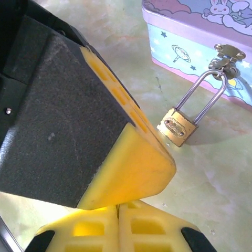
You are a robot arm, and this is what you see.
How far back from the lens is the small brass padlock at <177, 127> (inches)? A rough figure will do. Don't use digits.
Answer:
Seven inches
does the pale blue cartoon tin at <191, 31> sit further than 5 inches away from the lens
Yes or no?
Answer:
Yes
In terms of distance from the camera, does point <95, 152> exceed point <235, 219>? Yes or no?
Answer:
No
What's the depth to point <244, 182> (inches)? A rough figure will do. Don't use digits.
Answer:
Seven inches
